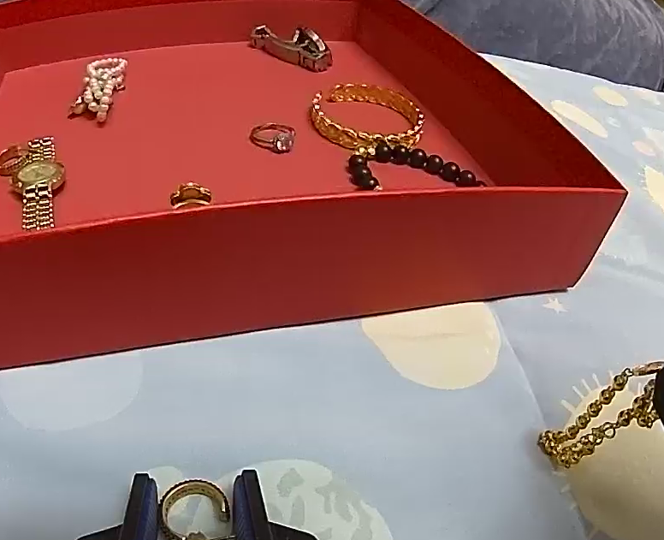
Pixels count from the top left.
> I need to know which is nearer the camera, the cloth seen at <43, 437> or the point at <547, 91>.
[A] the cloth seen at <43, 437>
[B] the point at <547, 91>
[A] the cloth seen at <43, 437>
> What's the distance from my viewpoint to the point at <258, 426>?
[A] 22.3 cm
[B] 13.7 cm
[B] 13.7 cm
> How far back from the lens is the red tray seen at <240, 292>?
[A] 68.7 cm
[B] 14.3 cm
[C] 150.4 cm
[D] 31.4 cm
[B] 14.3 cm
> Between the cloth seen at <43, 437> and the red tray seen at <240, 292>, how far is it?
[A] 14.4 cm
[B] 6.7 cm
[B] 6.7 cm
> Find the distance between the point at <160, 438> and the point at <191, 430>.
0.9 cm.
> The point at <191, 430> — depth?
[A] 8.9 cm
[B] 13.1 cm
[B] 13.1 cm
